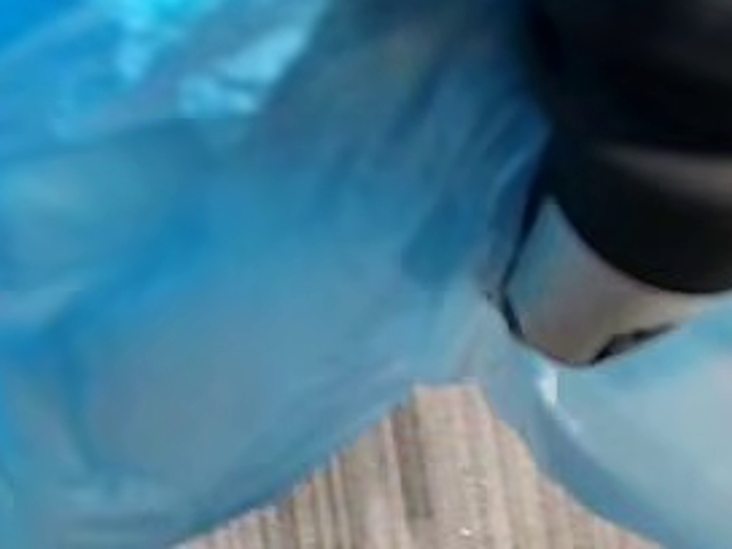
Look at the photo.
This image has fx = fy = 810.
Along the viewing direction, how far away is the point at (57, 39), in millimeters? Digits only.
71
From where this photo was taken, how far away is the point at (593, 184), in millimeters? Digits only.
65
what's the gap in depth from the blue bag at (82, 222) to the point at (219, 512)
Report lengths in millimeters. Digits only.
31
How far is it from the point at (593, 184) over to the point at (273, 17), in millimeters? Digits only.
31
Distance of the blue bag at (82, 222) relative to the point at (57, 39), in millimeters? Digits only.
18
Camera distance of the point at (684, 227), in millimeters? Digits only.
64
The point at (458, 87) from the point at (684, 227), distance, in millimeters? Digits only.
25
